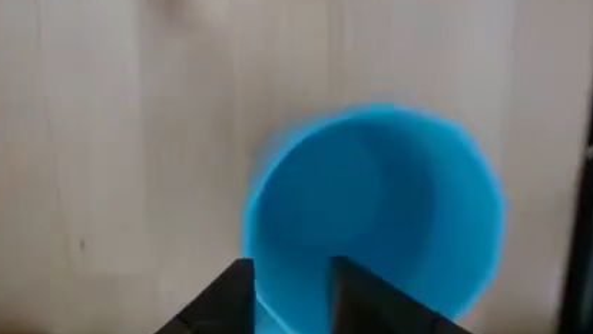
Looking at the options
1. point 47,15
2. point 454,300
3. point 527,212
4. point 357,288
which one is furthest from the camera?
point 527,212

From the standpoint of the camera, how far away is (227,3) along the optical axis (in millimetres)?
227

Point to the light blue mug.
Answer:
(377, 228)

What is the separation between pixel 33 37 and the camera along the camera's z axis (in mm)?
213

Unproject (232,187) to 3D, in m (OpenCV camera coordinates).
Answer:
(-0.034, 0.011, 0.243)

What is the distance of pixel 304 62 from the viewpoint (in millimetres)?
238

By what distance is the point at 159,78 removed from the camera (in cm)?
22.7

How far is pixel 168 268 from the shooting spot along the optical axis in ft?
0.80

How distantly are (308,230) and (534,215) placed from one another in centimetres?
13.1

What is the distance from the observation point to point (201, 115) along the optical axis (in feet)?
0.77

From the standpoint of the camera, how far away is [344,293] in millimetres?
81

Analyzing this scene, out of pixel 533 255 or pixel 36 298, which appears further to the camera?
pixel 533 255

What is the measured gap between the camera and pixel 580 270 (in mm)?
283

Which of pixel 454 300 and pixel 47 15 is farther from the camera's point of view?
pixel 47 15

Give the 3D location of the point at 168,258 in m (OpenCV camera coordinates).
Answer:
(-0.070, 0.050, 0.243)

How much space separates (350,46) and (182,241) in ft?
0.43

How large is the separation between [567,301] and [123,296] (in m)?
0.26

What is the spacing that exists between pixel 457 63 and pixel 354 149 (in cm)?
7.1
